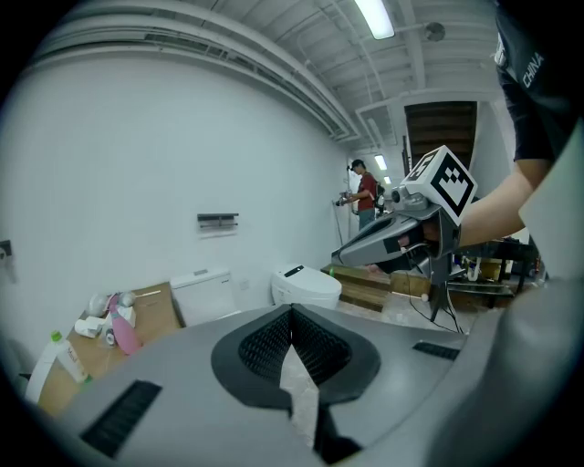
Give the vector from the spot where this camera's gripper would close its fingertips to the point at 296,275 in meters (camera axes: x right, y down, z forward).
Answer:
(0.030, 0.327, 1.142)

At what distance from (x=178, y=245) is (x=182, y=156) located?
0.646m

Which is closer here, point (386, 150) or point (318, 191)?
point (318, 191)

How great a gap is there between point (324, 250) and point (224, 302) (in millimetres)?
1727

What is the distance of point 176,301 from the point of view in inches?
23.78

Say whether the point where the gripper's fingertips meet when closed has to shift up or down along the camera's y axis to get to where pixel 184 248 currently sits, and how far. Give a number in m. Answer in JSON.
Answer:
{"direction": "down", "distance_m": 0.048}

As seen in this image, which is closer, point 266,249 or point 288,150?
point 266,249

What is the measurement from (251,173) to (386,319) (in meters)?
1.974

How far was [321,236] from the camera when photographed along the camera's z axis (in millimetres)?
2133

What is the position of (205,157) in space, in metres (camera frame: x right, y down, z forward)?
(-0.669, -0.599, 0.885)

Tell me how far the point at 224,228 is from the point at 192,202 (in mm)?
320

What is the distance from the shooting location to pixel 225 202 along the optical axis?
1044 millimetres

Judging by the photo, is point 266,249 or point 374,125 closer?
point 266,249

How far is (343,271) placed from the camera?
1939mm

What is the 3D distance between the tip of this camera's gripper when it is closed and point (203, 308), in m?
0.904

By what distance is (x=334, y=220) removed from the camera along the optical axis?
8.001ft

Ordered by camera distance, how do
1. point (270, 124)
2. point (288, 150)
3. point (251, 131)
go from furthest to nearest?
1. point (288, 150)
2. point (270, 124)
3. point (251, 131)

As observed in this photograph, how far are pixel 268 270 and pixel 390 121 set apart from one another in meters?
3.230

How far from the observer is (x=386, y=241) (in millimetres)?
134

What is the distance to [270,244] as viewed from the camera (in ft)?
4.618

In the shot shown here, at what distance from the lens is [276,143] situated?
1.377 metres

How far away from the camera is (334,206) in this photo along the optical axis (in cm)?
243.0

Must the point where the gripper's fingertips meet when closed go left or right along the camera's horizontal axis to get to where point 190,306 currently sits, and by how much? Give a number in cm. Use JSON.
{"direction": "left", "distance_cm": 60.6}

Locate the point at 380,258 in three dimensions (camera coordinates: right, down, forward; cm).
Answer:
(10.3, 2.9, 14.4)

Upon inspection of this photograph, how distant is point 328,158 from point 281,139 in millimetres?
1167

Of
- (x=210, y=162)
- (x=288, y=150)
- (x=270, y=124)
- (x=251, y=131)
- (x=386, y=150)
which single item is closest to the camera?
(x=210, y=162)

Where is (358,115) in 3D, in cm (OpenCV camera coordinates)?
(103.7, -187.0, 163.5)
